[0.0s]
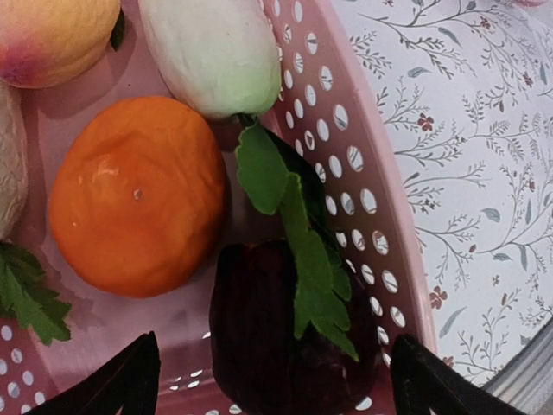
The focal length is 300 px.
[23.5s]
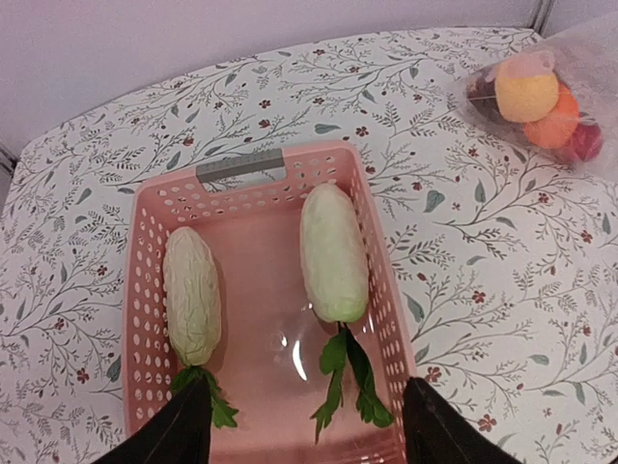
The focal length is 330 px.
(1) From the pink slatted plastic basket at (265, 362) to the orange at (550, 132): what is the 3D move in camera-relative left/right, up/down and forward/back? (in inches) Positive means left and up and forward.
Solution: (-12.6, +9.1, +0.8)
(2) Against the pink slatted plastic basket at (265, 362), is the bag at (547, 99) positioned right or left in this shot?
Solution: right
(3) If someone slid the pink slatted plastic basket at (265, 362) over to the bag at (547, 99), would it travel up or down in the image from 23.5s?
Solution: up
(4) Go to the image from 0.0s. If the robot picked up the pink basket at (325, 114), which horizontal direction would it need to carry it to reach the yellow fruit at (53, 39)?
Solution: left
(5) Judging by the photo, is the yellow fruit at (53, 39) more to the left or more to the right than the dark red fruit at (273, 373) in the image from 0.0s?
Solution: left
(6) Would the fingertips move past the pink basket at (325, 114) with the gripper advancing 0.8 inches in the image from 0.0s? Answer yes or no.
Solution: no
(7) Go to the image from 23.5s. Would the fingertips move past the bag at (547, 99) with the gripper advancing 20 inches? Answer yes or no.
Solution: yes
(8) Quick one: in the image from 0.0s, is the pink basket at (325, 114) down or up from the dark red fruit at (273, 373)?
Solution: up
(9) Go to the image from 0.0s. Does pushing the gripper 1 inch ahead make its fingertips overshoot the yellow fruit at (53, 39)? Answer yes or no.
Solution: no
